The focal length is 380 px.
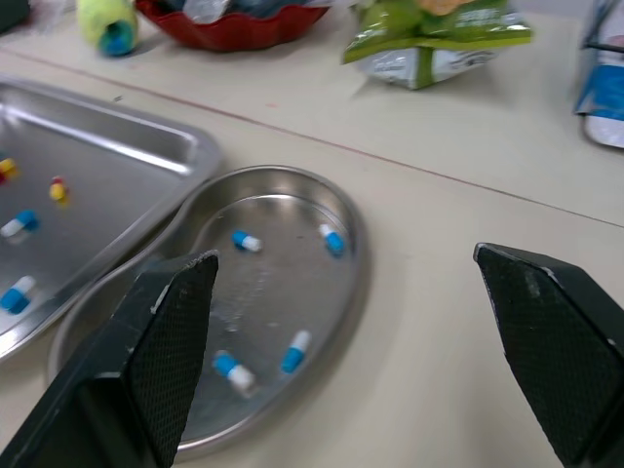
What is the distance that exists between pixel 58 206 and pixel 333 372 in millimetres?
223

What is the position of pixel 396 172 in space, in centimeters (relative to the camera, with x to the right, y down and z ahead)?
(6.0, -4.5, 27.4)

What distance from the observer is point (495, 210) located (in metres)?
0.24

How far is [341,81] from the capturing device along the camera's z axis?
37.8 centimetres

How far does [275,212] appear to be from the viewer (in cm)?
24.4

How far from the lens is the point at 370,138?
305 mm

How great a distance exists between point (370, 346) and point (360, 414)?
32 millimetres

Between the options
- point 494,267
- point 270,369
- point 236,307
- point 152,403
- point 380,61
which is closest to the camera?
point 152,403

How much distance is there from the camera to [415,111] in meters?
0.34

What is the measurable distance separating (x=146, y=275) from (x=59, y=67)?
1.523 ft

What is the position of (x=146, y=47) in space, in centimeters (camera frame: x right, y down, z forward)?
(-20.0, -22.5, 45.3)

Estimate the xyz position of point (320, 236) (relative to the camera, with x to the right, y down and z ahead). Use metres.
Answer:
(0.004, 0.001, 0.232)

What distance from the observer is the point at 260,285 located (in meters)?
0.21

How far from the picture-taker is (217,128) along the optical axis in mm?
321

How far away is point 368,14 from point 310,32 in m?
0.17

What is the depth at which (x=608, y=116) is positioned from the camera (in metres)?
0.28

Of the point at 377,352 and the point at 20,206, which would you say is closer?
the point at 377,352

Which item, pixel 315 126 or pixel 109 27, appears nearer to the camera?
pixel 315 126

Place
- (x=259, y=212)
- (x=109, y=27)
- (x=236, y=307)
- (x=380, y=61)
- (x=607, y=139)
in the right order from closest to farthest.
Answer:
(x=236, y=307) → (x=259, y=212) → (x=607, y=139) → (x=380, y=61) → (x=109, y=27)

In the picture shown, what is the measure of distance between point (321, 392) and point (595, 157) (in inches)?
10.81

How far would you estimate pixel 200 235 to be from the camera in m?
0.23

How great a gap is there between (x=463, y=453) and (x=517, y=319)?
0.286 ft
